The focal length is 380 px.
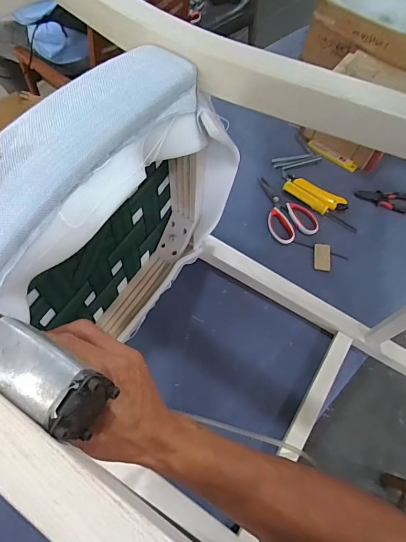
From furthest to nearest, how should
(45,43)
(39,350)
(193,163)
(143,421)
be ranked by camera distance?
(45,43) > (193,163) > (143,421) > (39,350)

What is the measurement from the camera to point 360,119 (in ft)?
1.171

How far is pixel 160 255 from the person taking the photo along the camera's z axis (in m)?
0.768

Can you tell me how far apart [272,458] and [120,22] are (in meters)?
0.481

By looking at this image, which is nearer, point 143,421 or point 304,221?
point 143,421

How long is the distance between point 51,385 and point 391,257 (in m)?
0.798

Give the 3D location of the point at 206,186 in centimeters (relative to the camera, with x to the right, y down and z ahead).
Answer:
(0.5, -14.6, 64.8)

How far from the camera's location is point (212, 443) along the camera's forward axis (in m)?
0.314

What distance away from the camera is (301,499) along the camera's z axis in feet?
0.968

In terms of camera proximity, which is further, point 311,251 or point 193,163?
point 311,251

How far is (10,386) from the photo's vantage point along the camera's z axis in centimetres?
23.4

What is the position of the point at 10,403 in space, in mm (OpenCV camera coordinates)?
(-116, 80, 227)

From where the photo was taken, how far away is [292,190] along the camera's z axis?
876 mm

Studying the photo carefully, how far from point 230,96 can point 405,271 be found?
1.991 ft

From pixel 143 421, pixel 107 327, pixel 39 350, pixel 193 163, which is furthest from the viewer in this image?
pixel 107 327

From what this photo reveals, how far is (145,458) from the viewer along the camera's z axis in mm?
293

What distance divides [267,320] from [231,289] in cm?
9.4

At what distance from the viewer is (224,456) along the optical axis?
305mm

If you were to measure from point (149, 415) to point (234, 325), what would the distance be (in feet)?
1.544

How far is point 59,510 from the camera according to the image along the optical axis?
0.196 meters

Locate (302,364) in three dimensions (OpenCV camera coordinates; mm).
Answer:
(187, 176, 705)

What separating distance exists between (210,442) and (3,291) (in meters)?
0.214

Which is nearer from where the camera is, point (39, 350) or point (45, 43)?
point (39, 350)
